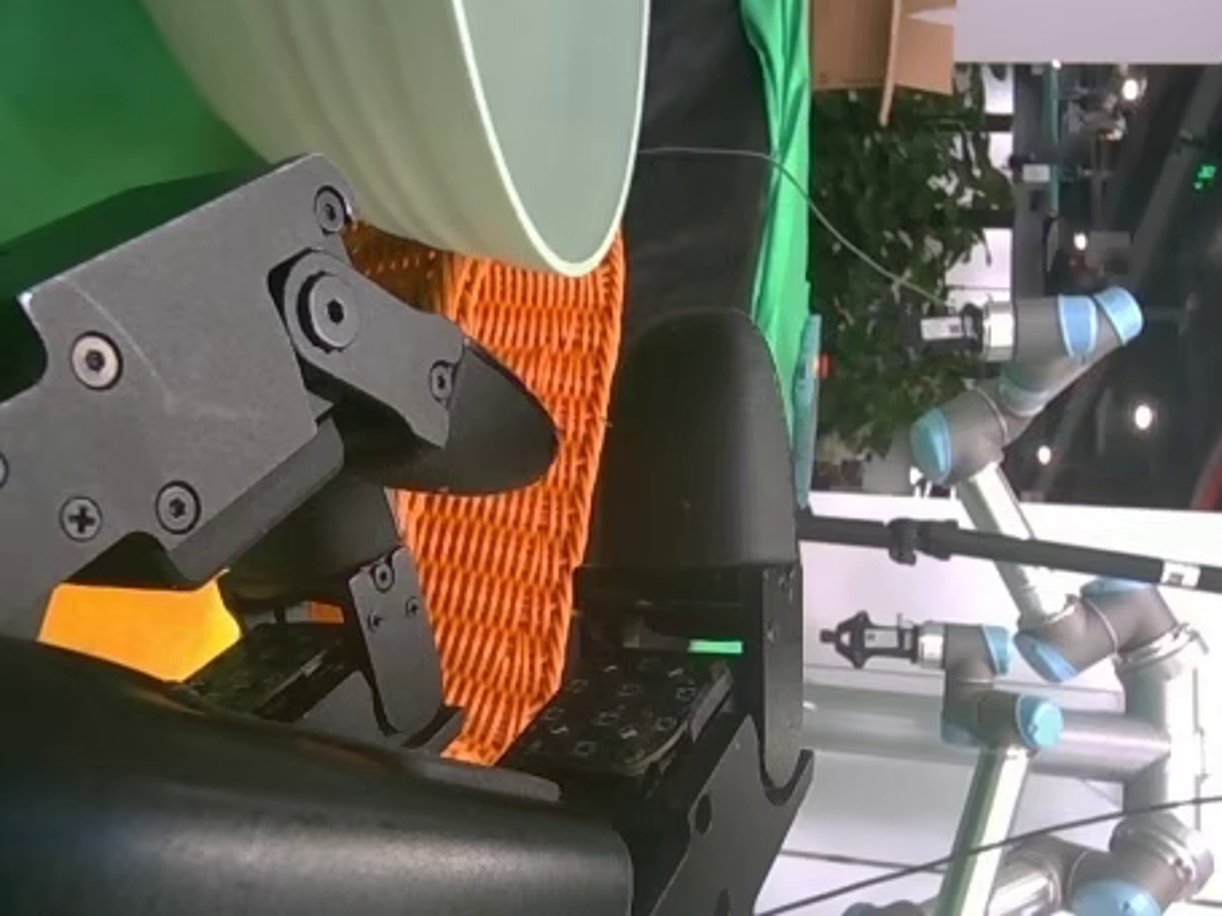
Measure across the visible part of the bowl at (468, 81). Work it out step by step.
Actual size ≈ 11.7 cm
Opposite edges: (218, 111), (640, 111)
Size in the image = 640 - 218 = 422 px
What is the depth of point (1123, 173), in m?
5.679
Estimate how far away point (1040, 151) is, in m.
5.740
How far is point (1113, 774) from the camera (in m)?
1.721
